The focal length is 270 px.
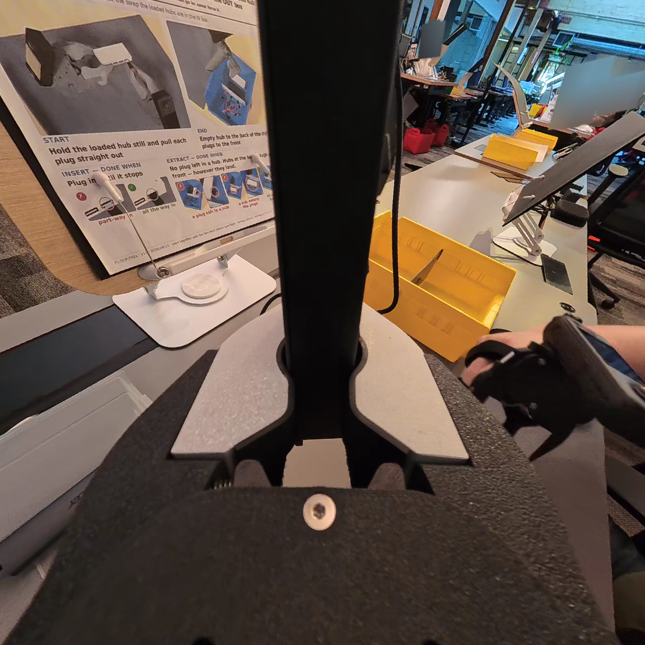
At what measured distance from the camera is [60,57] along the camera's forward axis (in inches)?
7.94

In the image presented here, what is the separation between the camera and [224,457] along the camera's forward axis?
6.2 cm

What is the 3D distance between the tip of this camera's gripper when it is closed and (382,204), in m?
0.93

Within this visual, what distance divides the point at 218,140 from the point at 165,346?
0.27m

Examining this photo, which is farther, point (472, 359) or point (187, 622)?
point (472, 359)

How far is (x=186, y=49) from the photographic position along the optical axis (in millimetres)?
262

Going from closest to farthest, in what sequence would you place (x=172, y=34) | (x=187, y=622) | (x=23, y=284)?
1. (x=187, y=622)
2. (x=172, y=34)
3. (x=23, y=284)

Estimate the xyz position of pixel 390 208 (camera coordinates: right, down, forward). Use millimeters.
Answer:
(236, -395, 937)

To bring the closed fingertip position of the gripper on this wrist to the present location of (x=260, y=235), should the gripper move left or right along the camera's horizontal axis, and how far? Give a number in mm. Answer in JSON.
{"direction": "left", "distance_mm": 83}

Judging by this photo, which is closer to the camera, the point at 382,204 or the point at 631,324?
the point at 382,204

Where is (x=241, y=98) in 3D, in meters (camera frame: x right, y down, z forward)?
(-0.094, -0.261, 0.315)

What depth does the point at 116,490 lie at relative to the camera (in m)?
0.06

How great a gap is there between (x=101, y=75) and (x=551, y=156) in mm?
2845

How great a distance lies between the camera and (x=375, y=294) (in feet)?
1.57

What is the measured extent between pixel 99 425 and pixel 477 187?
1.58 metres

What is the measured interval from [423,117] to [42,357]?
5.63 meters

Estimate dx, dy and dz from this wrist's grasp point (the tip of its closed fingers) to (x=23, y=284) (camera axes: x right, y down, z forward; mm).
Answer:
(-1434, -172, 1152)

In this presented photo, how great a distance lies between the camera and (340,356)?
0.08 m

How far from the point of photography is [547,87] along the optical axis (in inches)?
189.42

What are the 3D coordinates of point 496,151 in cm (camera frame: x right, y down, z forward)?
(106.2, -104.8, 165.3)

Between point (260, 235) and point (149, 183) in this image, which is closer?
point (149, 183)

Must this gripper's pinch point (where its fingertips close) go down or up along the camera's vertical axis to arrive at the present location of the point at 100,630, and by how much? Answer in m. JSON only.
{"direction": "down", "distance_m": 0.051}

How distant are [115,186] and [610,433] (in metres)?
1.96

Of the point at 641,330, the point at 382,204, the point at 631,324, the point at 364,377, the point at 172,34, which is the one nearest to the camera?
the point at 364,377

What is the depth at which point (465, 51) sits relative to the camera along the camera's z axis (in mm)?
4851

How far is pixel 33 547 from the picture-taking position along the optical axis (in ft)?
0.72

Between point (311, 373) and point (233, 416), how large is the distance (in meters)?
0.03
